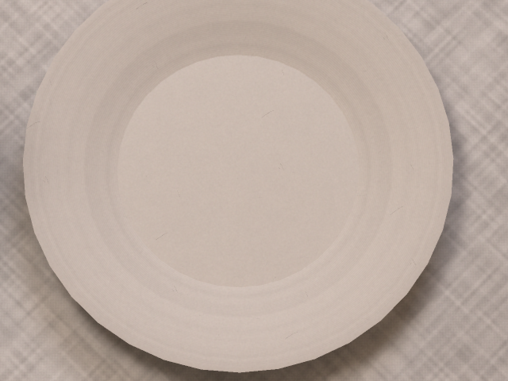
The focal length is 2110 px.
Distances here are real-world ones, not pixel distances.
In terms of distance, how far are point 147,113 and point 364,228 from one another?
115 mm

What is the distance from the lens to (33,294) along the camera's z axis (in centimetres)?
97.1

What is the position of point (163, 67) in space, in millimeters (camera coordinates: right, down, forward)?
(-43, -58, 994)

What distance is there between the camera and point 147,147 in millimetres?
986

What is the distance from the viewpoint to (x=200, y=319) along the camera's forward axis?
37.66 inches

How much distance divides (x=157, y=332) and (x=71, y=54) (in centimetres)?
13.8

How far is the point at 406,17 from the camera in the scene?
1008 mm

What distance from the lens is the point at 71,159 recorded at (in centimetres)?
97.5

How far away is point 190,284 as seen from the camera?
0.967 m

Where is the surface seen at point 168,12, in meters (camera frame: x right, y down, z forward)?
(-0.040, -0.084, 0.992)

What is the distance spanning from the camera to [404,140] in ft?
3.209

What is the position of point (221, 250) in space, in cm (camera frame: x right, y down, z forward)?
(-1.5, 2.8, 97.3)

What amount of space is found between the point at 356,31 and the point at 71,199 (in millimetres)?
155

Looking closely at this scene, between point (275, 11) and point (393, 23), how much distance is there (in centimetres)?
5.6

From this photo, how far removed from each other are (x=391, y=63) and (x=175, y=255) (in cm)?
13.5

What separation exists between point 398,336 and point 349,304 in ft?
0.098

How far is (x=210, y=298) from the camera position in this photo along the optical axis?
3.163 ft

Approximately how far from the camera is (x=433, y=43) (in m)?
1.004
